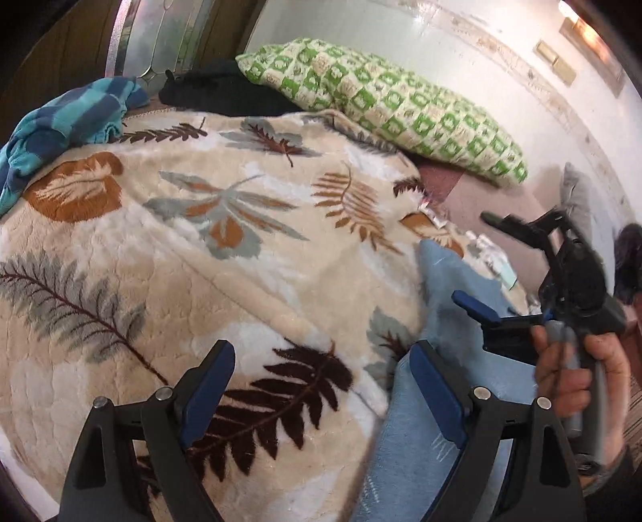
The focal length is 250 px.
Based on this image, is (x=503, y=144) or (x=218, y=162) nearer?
(x=218, y=162)

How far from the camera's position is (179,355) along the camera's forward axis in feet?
0.420

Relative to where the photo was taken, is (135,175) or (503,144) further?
(503,144)

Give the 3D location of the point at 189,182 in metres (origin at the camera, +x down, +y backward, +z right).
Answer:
(-0.099, -0.219, -0.137)

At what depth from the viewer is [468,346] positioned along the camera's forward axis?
0.723 feet

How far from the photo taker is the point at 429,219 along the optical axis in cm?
41.8

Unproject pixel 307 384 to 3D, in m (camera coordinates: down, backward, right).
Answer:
(0.073, -0.155, -0.009)

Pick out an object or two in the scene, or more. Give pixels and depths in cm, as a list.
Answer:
- light blue garment (445, 293): 26.2 cm
- green-and-white checked pillow (385, 109): 36.0 cm
- cream fleece blanket (169, 257): 15.9 cm

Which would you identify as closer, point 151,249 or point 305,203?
point 151,249

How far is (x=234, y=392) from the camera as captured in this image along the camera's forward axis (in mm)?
131

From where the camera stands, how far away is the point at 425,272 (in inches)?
11.42

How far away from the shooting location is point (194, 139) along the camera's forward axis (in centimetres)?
26.9

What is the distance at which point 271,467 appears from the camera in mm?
112

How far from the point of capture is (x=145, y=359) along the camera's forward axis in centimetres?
11.5

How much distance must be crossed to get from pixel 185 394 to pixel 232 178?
0.795ft

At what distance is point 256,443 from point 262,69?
519mm

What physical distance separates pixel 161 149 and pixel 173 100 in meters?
0.187

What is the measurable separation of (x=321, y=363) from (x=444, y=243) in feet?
1.103
